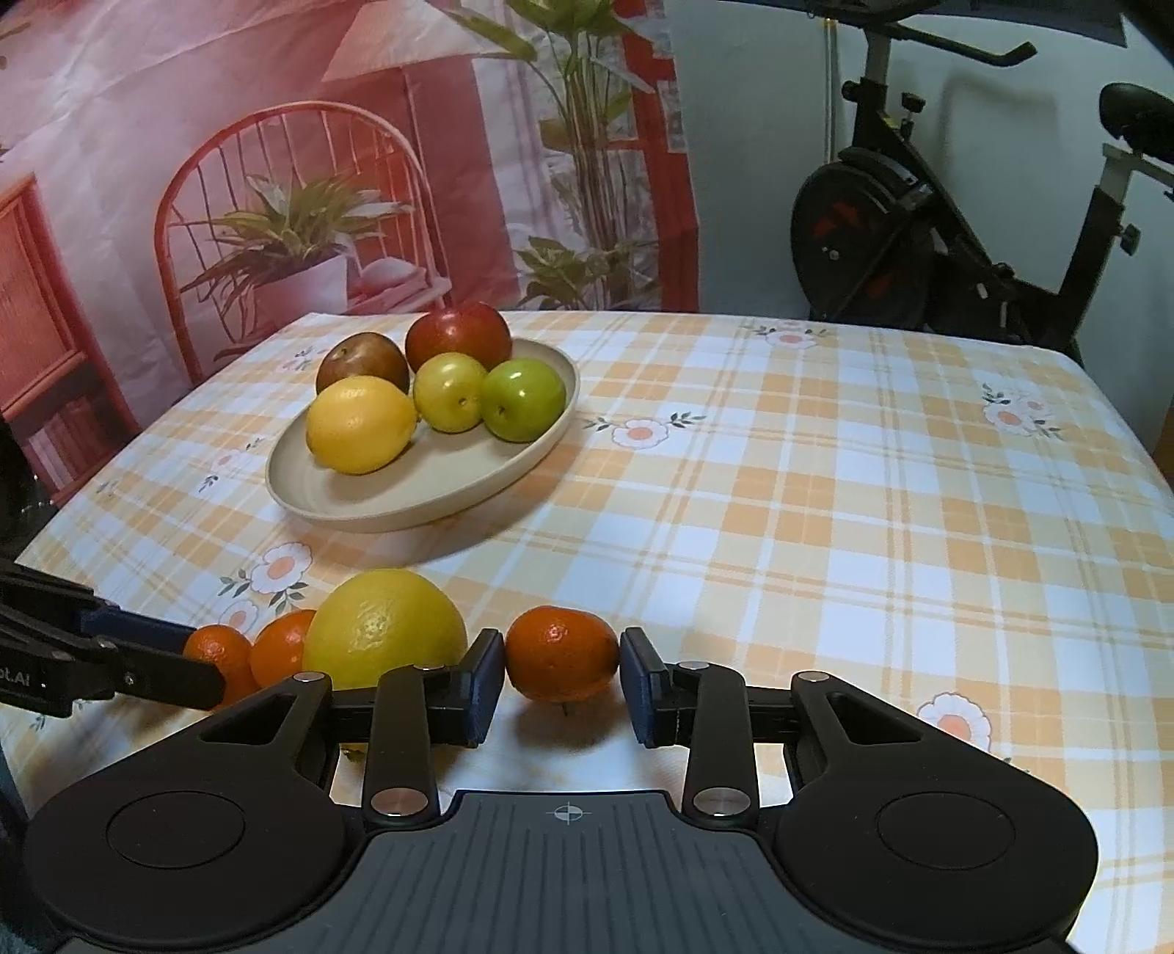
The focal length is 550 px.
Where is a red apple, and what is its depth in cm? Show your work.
Position in the image: (475, 329)
Edge pixels: (405, 337), (510, 336)
Size in pixels = √((510 − 405)² + (337 − 336)²) = 105 px
Physical size ≈ 6.8 cm
Depth = focal length × physical size ÷ size in pixels = 550 × 6.8 ÷ 105 = 35.6 cm
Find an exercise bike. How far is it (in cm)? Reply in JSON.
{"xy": [882, 246], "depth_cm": 95.1}
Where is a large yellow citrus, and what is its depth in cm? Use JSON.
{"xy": [360, 422], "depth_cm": 27.7}
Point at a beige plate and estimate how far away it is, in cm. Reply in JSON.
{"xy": [450, 468], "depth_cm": 30.0}
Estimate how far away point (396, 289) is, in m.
0.757
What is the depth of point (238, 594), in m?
0.256
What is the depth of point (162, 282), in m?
0.558
